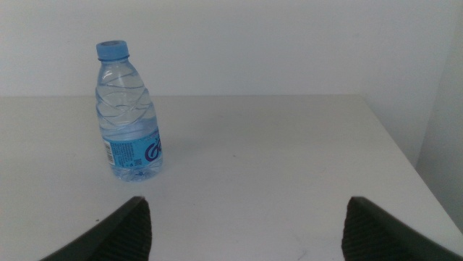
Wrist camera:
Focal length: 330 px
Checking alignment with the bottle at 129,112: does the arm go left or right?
Left, that's it.
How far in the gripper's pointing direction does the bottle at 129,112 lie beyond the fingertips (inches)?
9.7in or so.
